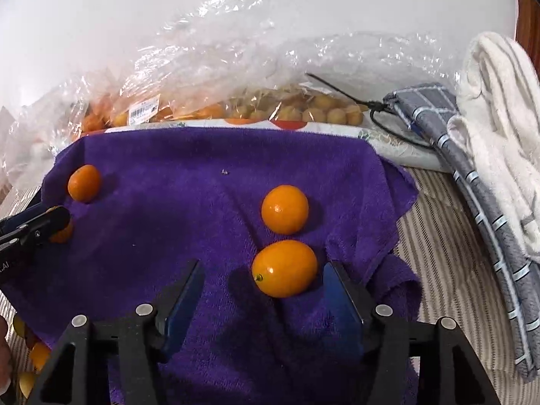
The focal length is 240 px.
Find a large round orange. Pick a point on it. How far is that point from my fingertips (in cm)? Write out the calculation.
Where the fingertips would meet: at (265, 267), depth ≈ 12.9 cm
Large round orange: at (285, 203), depth ≈ 14.3 cm
Forward = object depth − fingertip depth = 14.3 − 12.9 = 1.4 cm
Right of the fingertips ≈ 1.2 cm
Down from the fingertips ≈ -3.6 cm
Total distance = √(forward² + right² + down²) = √(1.4² + 1.2² + (-3.6)²) = 4.0 cm
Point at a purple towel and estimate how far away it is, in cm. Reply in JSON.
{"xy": [256, 370], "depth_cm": 9.9}
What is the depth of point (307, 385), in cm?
9.0
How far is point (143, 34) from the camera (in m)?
0.255
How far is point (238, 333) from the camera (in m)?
0.114
